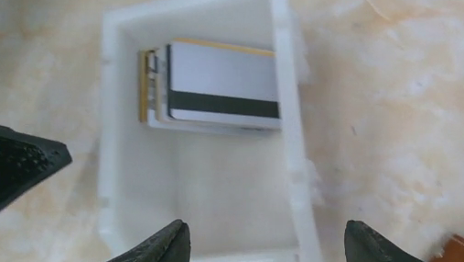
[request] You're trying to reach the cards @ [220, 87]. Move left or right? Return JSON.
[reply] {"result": "left"}
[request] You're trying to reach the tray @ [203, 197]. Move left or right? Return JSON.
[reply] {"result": "left"}
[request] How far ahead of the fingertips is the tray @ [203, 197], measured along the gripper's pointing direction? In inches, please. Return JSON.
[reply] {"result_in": 3.8}
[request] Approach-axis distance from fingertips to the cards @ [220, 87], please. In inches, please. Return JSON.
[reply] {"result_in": 5.2}
